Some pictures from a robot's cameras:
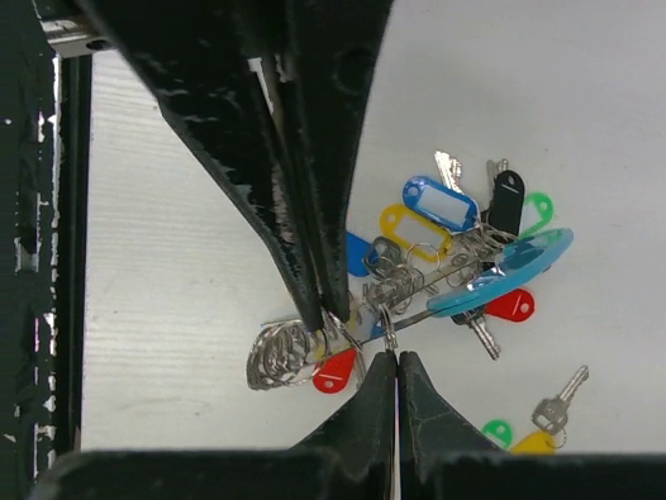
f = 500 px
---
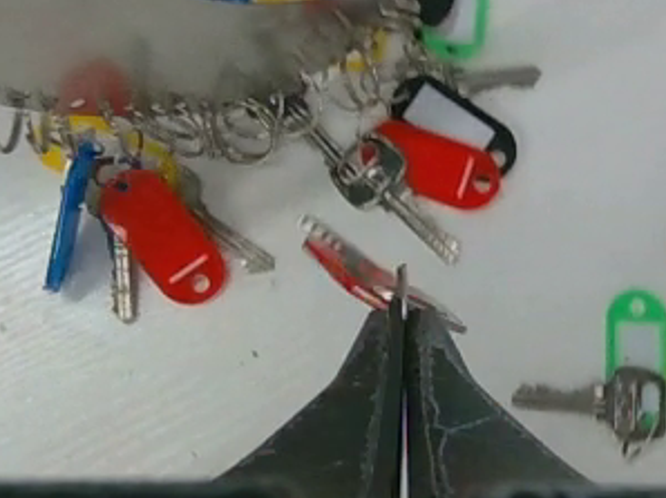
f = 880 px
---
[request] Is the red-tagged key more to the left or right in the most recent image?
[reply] Left
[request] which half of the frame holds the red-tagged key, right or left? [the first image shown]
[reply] Right
